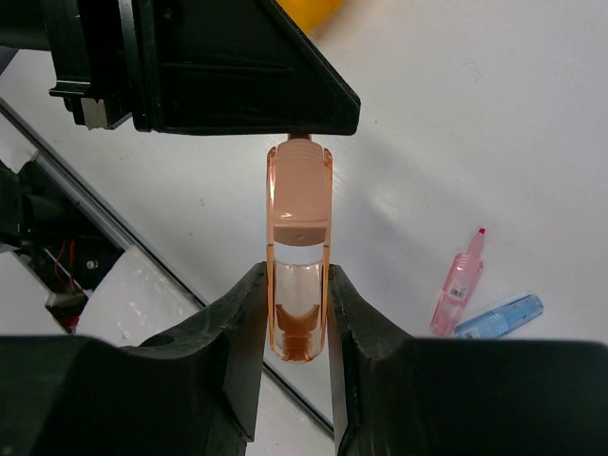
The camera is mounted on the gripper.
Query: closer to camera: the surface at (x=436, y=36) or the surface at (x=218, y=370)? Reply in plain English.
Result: The surface at (x=218, y=370) is closer to the camera.
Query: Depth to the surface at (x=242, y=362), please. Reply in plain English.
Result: 90 millimetres, roughly.
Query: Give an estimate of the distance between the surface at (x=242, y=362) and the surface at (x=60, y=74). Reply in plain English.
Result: Just about 102 millimetres.
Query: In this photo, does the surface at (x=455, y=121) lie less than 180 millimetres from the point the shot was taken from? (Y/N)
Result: N.
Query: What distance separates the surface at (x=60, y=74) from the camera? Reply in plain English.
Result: Maybe 112 millimetres.
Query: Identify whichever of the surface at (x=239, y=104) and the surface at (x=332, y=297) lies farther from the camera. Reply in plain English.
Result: Looks like the surface at (x=239, y=104).
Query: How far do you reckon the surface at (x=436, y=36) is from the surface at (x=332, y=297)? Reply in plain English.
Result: Somewhere around 398 millimetres.
